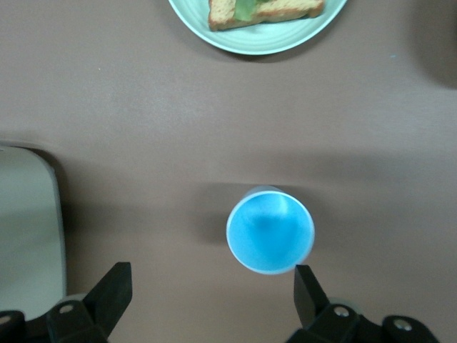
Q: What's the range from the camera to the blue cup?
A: 32.5 cm
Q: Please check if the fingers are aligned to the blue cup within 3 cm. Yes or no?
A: no
